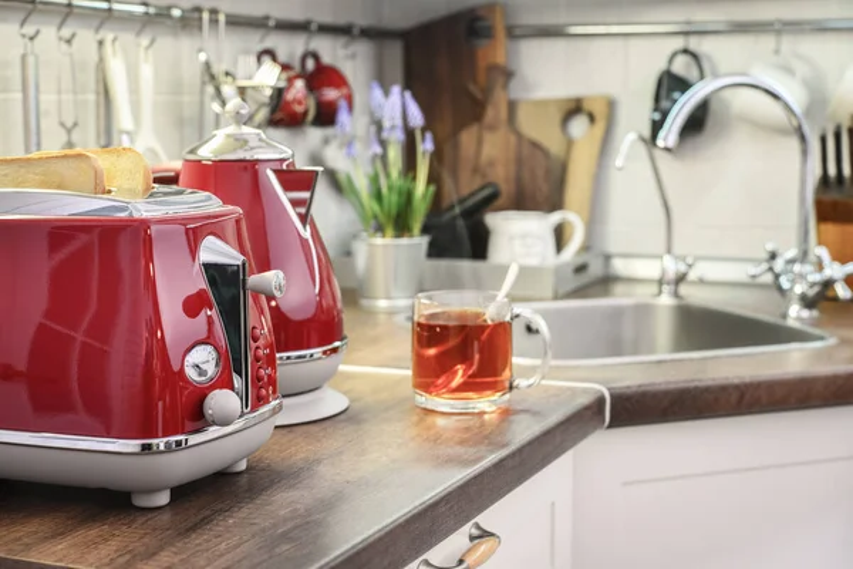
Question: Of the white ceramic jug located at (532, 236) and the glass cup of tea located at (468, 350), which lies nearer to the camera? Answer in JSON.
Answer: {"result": "glass cup of tea"}

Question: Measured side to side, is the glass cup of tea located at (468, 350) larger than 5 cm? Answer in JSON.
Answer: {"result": true}

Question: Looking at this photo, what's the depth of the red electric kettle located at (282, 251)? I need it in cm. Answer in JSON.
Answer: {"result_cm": 180}

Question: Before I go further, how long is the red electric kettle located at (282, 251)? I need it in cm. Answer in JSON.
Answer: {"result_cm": 28}

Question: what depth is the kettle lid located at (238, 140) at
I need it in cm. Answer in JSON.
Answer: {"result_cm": 182}

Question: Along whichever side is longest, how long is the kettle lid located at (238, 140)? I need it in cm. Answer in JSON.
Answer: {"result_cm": 9}

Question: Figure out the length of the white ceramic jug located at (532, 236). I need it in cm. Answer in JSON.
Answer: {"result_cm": 12}

